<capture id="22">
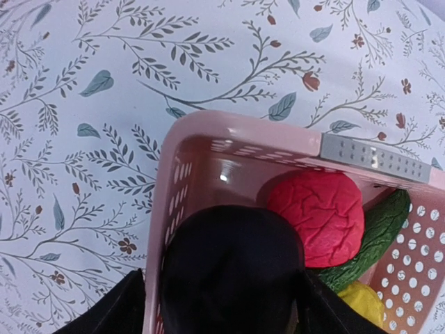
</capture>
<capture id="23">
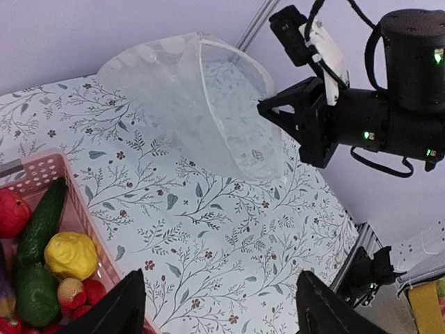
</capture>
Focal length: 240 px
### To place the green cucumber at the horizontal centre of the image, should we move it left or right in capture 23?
Right.

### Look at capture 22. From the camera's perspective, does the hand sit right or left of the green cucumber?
Left.

